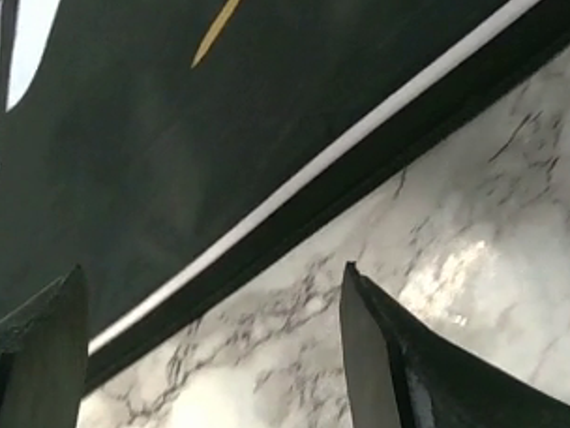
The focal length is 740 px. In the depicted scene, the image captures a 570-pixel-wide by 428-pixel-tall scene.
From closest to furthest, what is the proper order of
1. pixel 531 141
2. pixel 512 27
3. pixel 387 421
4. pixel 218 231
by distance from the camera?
pixel 387 421, pixel 512 27, pixel 531 141, pixel 218 231

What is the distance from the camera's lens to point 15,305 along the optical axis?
0.781ft

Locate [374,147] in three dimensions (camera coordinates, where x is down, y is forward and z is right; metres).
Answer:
(-0.014, 0.151, 0.018)

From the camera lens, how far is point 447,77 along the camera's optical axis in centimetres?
13.5

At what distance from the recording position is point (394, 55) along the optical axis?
0.463 ft

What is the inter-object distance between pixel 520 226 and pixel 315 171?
4.7 centimetres

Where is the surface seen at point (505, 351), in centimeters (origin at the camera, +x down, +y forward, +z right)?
(3.2, 17.5, 5.1)

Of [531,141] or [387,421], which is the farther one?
[531,141]

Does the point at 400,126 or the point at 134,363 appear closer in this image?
the point at 400,126

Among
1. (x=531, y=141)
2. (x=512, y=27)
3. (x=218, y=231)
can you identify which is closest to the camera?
(x=512, y=27)

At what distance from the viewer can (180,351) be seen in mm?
228

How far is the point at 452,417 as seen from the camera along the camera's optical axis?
80 millimetres

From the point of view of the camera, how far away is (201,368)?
0.23m

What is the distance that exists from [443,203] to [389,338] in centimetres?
6.9

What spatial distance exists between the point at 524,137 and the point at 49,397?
10.7 cm

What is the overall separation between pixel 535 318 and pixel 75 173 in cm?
12.8

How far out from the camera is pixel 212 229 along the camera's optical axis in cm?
18.1

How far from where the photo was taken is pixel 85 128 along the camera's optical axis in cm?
20.2

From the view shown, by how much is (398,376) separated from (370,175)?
6.6 cm

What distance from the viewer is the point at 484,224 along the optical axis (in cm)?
16.8

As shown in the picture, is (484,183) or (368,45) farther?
(484,183)

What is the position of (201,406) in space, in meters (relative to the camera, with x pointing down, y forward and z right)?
(0.060, 0.230, -0.026)

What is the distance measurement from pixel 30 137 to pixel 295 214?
9.4 centimetres
